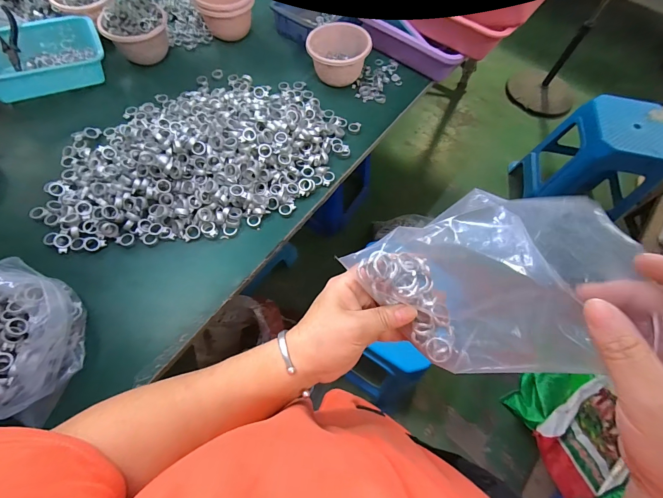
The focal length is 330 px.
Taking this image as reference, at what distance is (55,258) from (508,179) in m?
1.794

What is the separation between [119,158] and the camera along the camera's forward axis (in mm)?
643

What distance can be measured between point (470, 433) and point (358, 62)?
123.0 centimetres

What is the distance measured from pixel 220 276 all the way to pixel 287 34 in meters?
0.694

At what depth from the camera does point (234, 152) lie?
0.620 m

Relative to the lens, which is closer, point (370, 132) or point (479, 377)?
point (370, 132)

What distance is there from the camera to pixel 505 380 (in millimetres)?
1110

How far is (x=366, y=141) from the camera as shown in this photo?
2.455ft

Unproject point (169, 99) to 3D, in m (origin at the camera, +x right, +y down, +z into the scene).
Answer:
(-0.374, -0.346, 0.760)

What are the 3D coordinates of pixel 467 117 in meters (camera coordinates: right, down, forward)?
(0.752, -0.726, 1.813)

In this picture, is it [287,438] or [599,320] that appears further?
[287,438]

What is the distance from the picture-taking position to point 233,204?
0.627 m

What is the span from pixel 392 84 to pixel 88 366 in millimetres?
869

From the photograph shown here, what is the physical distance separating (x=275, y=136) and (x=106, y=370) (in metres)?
0.502

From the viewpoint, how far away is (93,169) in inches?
25.42

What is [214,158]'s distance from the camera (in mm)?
611

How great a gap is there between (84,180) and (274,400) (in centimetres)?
62.6

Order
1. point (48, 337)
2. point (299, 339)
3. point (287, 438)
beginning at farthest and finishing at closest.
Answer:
point (48, 337) → point (299, 339) → point (287, 438)

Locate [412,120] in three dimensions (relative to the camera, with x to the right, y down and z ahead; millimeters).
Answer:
(461, -728, 1858)

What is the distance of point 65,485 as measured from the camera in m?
0.176

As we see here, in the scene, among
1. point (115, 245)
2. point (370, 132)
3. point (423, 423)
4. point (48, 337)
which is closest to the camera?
point (48, 337)

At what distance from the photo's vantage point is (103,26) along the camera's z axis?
73.0 centimetres

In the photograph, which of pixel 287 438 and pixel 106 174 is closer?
pixel 287 438
